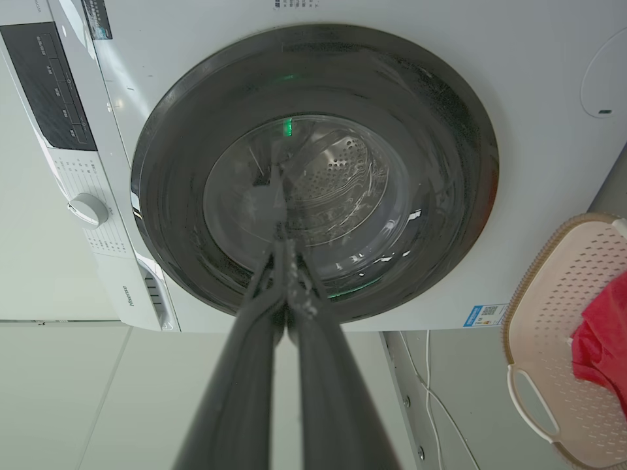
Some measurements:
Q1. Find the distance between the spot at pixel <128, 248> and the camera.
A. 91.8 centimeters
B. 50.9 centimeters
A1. B

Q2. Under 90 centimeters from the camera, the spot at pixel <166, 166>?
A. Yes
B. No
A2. A

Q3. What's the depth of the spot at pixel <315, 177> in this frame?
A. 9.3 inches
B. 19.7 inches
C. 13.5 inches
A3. B

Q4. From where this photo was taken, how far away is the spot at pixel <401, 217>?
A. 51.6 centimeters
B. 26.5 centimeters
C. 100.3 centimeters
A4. A

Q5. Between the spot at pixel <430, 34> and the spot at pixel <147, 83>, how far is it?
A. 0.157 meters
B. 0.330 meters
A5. B

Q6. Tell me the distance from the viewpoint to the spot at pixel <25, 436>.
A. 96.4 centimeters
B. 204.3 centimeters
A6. A

